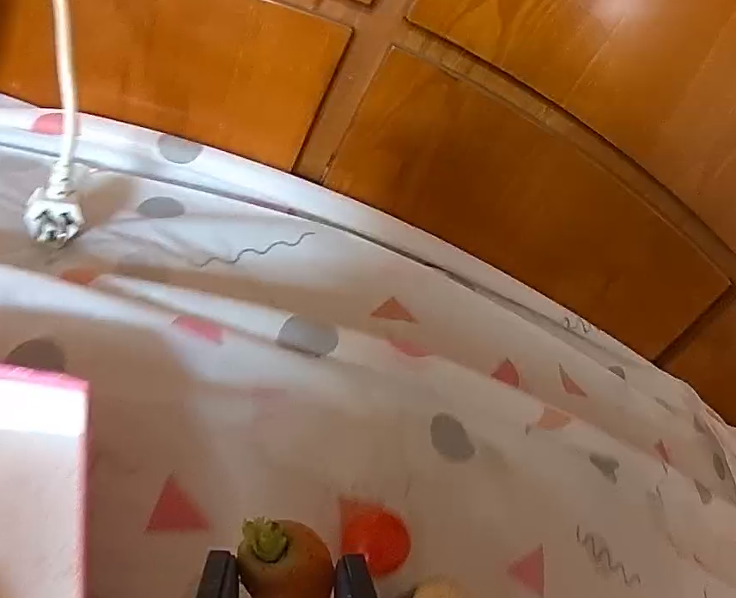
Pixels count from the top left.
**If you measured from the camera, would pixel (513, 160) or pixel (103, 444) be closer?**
Pixel (103, 444).

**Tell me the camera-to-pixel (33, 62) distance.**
11.7 inches.

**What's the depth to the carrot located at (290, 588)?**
4.5 inches.

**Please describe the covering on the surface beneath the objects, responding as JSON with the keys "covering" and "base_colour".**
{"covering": "patterned cloth or sheet", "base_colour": "white"}

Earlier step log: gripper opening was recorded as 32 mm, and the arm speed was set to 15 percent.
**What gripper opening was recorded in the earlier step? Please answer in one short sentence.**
The recorded gripper opening was 32 mm.

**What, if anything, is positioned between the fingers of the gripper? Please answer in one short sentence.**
An orange, carrot-like object with a green top is between the gripper's fingers.

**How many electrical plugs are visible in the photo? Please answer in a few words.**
One electrical plug.

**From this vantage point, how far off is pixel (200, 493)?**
7.6 inches.

